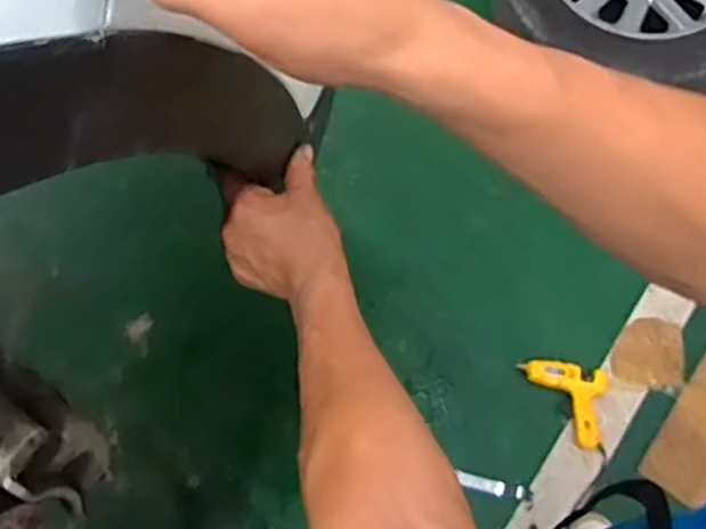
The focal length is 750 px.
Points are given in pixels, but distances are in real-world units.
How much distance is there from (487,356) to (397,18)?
1379mm

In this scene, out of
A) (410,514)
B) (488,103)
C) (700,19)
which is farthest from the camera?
(700,19)

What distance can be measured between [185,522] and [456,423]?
0.594 m

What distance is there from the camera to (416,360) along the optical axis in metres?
1.632

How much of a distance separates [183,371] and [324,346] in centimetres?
118.1

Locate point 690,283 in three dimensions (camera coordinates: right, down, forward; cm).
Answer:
(16.2, 0.9, 36.1)

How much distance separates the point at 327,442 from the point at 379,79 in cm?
22.7

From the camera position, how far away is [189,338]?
1.640m

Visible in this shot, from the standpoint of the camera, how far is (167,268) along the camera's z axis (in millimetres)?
1690

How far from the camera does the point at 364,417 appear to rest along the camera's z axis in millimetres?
443

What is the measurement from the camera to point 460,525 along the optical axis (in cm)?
40.3

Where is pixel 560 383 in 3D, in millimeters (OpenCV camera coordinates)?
(432, 248, 1571)

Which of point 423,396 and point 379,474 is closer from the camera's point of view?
point 379,474

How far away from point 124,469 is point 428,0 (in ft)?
4.814

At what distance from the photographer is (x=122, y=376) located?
1.616m

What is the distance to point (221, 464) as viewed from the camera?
1.580 metres

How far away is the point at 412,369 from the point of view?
1635mm

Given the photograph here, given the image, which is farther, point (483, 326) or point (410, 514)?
point (483, 326)

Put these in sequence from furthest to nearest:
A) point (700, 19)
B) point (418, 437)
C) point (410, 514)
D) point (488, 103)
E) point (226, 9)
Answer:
point (700, 19), point (418, 437), point (410, 514), point (488, 103), point (226, 9)

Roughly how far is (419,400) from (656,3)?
1092 mm

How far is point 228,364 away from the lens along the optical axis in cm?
163.7

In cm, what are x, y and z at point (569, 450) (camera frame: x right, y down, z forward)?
(43.9, 37.7, 152.6)
